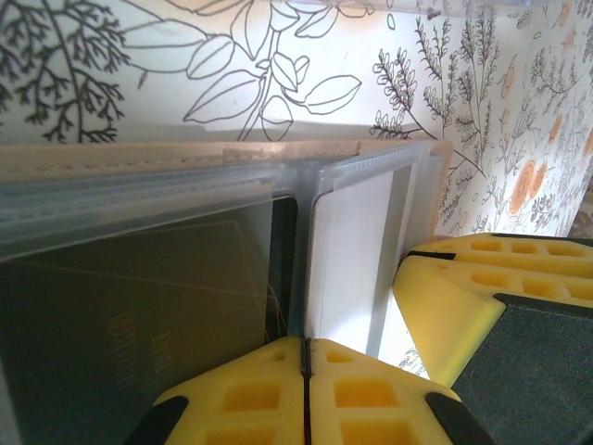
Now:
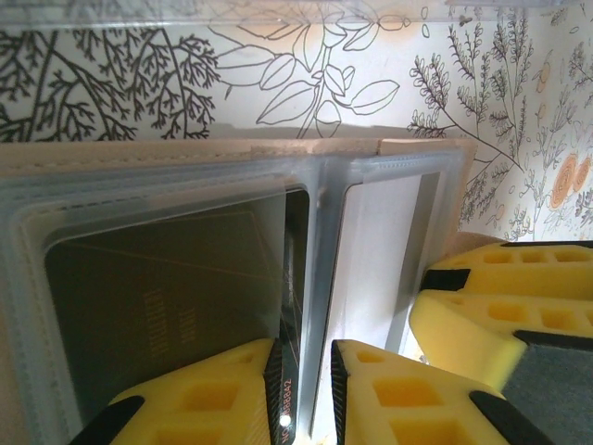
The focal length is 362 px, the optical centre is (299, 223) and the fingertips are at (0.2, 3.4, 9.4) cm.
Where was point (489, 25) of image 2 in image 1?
[457, 22]
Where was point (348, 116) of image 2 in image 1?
[302, 115]
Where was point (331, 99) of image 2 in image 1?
[280, 94]
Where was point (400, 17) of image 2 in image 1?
[363, 2]
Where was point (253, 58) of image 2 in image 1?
[177, 38]
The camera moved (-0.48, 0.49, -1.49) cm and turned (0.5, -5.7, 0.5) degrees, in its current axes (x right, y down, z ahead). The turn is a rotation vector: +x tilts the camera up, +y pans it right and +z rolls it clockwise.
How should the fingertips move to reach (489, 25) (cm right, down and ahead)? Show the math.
Match in image 1: (457, 22)
Lens distortion: small, but the point shifts too little to triangulate reliably
Estimated depth ≈ 12.8 cm
Right of the camera = (x - centre x) · depth / focal length = (489 - 299) · 12.8 / 362 = 6.7 cm
Down from the camera = (y - centre y) · depth / focal length = (25 - 223) · 12.8 / 362 = -7.0 cm
From the fingertips = (right, down, depth) - fingertips = (6.7, -7.0, 12.8) - (0.2, 3.4, 9.4) = (6.5, -10.4, 3.4) cm
Between the fingers? no
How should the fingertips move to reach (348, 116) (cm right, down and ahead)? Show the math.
Match in image 1: (302, 115)
Lens distortion: small
With the camera's turn undone = (302, 115) rotated by (-0.5, 5.7, -0.5) degrees = (337, 118)
Parallax in x = 337 - 348 = -11 px
Pixels from centre = 337 - 299 = 38 px
Depth = (focal length · move right - pixels from centre · move ahead) / parallax = (362 · (-0.48) - 38 · (-1.49)) / (-11) = (-173.76 - (-56.62)) / (-11) = -117.14 / (-11) = 10.6 cm
Right of the camera = (x - centre x) · depth / focal length = (348 - 299) · 10.6 / 362 = 1.4 cm
Down from the camera = (y - centre y) · depth / focal length = (116 - 223) · 10.6 / 362 = -3.1 cm
From the fingertips = (right, down, depth) - fingertips = (1.4, -3.1, 10.6) - (0.2, 3.4, 9.4) = (1.2, -6.5, 1.2) cm
Between the fingers? no
